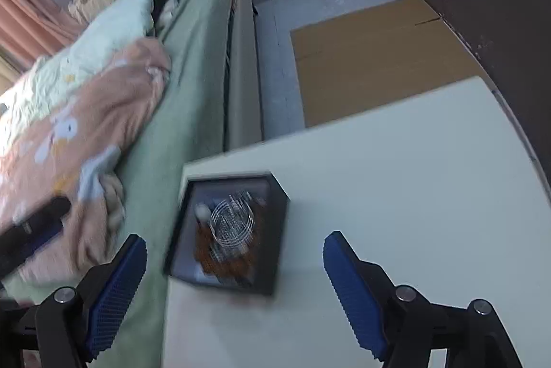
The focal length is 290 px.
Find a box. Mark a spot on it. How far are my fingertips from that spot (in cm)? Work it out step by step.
Where the fingertips would meet: at (236, 239), depth ≈ 12.9 cm
Box: at (270, 202), depth ≈ 27.3 cm
Ahead = object depth − fingertip depth = 27.3 − 12.9 = 14.4 cm
Right of the fingertips ≈ 3.3 cm
Down from the fingertips ≈ 0.5 cm
Distance = √(ahead² + right² + down²) = √(14.4² + 3.3² + 0.5²) = 14.8 cm
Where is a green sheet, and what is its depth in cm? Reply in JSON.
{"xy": [185, 130], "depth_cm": 51.6}
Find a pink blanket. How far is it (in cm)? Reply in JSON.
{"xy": [68, 154], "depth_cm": 51.3}
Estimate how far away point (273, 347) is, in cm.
24.1
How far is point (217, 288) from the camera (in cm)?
26.2
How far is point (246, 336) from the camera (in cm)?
25.9
